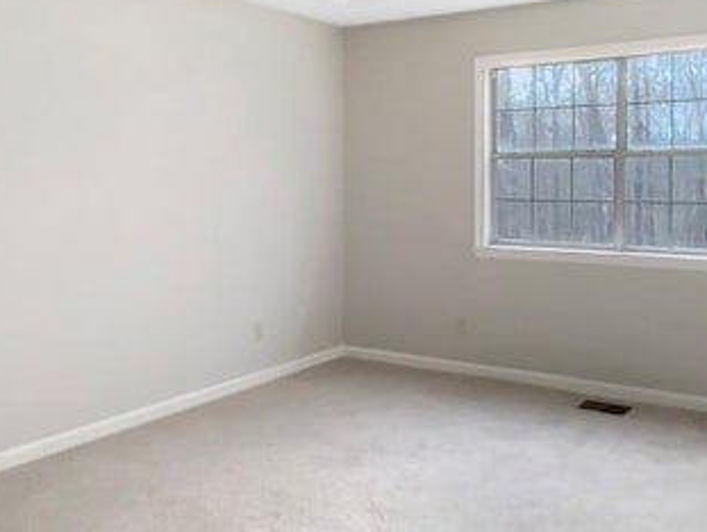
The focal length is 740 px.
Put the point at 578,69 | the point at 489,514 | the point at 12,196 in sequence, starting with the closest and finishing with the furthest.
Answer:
the point at 489,514 → the point at 12,196 → the point at 578,69

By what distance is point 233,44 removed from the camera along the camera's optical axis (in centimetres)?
472

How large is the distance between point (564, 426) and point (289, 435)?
1.47 meters

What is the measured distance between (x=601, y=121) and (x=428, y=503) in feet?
8.68

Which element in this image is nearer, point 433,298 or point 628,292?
point 628,292

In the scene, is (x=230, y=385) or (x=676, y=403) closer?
(x=676, y=403)

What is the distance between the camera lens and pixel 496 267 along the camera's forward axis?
16.1ft

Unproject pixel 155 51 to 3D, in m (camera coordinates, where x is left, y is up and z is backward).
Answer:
(1.09, 1.23, -4.31)

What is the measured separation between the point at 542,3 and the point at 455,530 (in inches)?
127

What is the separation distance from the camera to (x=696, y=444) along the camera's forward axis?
357 centimetres

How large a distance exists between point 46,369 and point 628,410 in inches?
122

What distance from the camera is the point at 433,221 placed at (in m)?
5.19

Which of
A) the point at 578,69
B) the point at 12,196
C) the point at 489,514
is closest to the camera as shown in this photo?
the point at 489,514

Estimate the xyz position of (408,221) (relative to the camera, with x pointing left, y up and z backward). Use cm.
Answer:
(-41, 33, -533)

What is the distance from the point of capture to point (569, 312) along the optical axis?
181 inches

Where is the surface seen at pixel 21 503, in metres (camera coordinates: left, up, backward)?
(1.33, -0.96, -3.44)

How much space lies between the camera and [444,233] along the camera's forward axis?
515 cm

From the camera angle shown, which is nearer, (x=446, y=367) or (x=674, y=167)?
(x=674, y=167)

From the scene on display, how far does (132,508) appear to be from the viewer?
3.32m

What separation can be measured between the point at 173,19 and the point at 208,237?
4.29 feet

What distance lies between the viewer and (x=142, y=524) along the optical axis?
3.16 metres

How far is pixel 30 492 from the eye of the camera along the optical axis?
11.7ft

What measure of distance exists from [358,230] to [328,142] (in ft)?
2.28
